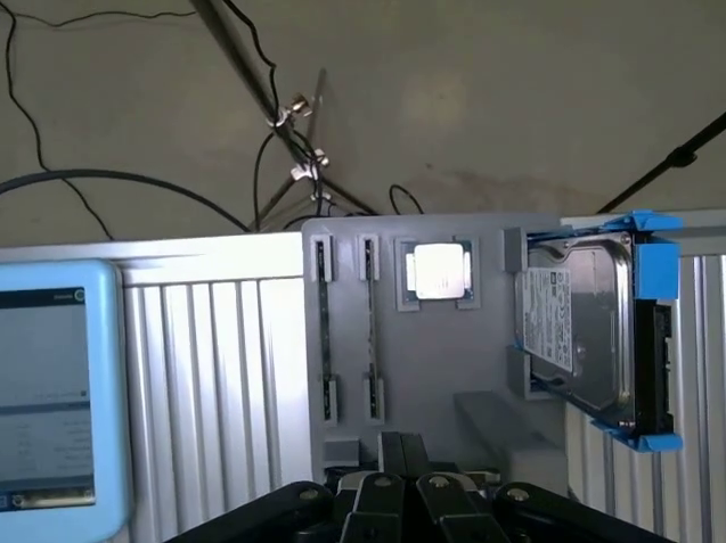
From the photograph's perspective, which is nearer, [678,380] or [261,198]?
[678,380]

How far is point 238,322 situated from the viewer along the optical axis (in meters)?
0.367

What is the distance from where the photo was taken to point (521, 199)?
4.022ft

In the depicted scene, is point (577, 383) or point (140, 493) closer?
point (577, 383)

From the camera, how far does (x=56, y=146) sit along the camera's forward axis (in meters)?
1.210

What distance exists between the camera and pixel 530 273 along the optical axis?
321 millimetres

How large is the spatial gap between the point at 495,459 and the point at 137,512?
0.300m

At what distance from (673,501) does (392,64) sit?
115.3 cm

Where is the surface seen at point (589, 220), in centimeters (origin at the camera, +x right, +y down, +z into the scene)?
(18.6, -4.2, 36.6)

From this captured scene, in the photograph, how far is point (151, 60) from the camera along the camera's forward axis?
3.973 ft

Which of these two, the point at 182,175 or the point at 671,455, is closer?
the point at 671,455

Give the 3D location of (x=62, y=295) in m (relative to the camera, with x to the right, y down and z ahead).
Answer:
(-0.224, 0.018, 0.331)

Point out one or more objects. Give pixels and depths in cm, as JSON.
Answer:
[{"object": "ram", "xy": [325, 331], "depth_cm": 35.3}, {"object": "ribbed table", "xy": [214, 375], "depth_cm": 36.6}, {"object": "square chip", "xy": [439, 273], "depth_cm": 34.5}, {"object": "hard drive", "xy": [576, 329], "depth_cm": 25.7}, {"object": "grey holder", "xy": [455, 362], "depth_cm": 36.0}]

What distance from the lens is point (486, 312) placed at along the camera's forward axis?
1.180 ft

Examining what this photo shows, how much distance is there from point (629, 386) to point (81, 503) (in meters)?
0.378

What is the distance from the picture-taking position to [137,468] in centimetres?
36.4

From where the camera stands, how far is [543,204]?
48.30 inches

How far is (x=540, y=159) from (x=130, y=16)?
3.881ft
